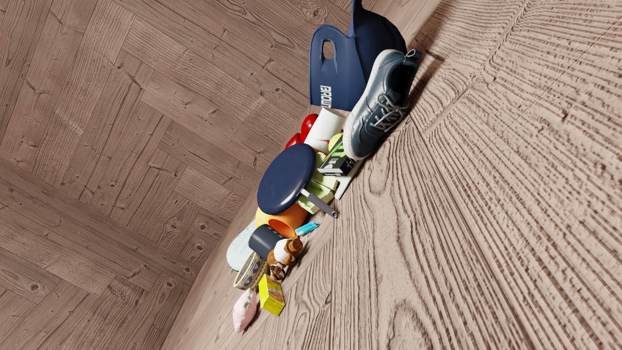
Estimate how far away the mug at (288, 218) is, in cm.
111.9
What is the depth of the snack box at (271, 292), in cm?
93.0
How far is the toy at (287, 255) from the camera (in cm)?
97.1
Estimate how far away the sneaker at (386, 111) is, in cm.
86.0
